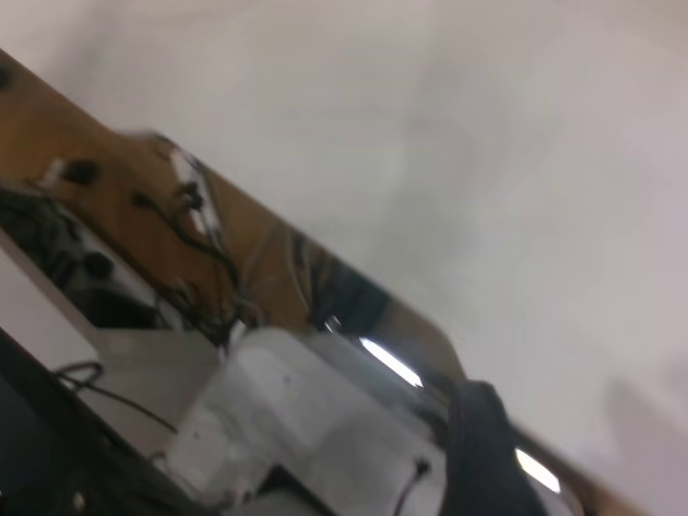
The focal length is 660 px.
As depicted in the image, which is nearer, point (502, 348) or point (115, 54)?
point (502, 348)

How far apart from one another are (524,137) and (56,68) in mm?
488

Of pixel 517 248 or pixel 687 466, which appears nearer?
pixel 687 466

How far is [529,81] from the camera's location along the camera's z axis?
46.5cm

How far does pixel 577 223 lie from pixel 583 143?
0.053 m

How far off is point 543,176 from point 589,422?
0.162 m

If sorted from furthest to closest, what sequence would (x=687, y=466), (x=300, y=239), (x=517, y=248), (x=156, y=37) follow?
(x=156, y=37)
(x=300, y=239)
(x=517, y=248)
(x=687, y=466)

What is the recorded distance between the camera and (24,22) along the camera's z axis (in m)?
0.720

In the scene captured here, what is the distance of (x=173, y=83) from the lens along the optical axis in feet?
2.003

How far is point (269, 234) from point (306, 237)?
0.041 m

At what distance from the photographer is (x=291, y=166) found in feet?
1.778

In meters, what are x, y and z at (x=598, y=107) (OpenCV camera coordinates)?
(0.167, -0.099, 0.442)

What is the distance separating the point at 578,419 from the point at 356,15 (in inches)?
13.53

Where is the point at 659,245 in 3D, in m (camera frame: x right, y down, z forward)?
(0.194, -0.008, 0.414)

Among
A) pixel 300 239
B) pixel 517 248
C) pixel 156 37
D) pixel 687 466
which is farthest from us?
pixel 156 37

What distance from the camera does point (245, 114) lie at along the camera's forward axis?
22.42 inches

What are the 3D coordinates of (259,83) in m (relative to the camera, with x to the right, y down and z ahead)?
(-0.072, -0.148, 0.567)

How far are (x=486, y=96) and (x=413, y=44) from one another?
0.075 metres

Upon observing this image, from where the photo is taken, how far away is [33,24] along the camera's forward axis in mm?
713

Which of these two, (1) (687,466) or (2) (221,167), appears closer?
(1) (687,466)

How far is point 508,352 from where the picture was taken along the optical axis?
1.462ft

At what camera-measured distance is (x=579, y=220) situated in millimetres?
437

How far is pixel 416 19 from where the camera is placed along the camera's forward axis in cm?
51.0
